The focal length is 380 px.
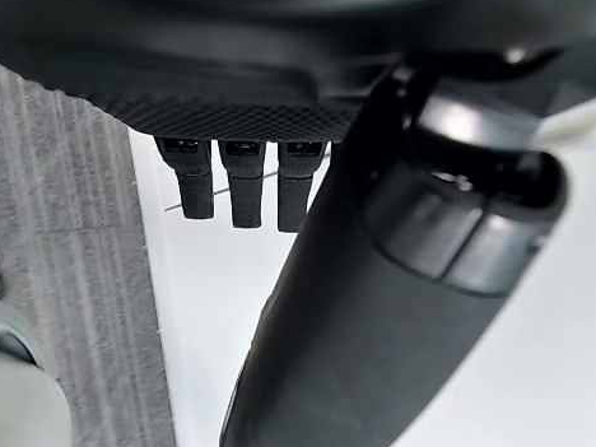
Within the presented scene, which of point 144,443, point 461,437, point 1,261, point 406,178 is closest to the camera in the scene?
point 406,178

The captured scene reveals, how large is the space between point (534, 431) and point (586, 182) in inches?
4.56

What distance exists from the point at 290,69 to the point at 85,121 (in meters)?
0.623

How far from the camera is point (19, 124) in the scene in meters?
0.524

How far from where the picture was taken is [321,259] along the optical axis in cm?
5.3

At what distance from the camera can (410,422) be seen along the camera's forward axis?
6.1 centimetres

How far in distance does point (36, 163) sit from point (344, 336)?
0.619 meters

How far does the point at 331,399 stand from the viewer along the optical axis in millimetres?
57

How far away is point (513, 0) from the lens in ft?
0.150

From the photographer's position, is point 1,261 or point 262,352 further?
point 1,261

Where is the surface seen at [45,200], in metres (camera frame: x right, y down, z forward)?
(-0.363, -0.033, 0.535)

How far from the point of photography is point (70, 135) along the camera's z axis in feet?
1.843

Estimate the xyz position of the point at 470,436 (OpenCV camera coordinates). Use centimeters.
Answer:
(9.4, 11.6, 20.5)

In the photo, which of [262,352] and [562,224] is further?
[562,224]

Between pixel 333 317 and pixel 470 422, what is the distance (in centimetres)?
20.0

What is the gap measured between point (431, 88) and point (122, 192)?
0.625m

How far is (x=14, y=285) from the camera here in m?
0.504

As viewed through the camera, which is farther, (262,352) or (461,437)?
(461,437)

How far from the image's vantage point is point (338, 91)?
6.2 centimetres

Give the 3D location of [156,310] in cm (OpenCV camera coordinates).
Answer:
(-23.7, 14.5, 61.7)

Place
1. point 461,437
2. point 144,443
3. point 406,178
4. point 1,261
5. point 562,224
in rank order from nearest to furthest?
1. point 406,178
2. point 562,224
3. point 461,437
4. point 1,261
5. point 144,443

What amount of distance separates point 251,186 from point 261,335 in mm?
109

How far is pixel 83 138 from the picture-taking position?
57.2 cm
